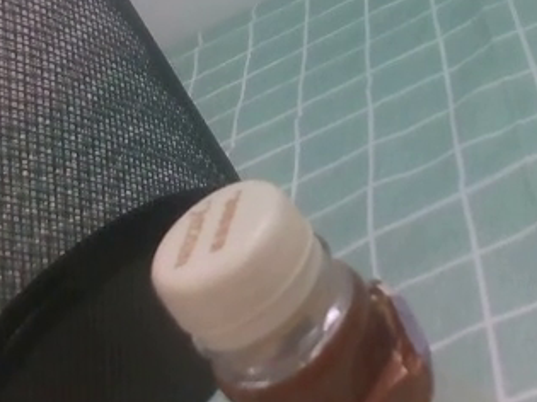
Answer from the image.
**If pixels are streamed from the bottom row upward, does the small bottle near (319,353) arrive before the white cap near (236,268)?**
yes

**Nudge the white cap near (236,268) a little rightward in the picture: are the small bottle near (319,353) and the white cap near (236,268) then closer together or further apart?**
closer together

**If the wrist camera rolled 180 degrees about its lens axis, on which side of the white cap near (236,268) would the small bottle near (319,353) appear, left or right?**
left

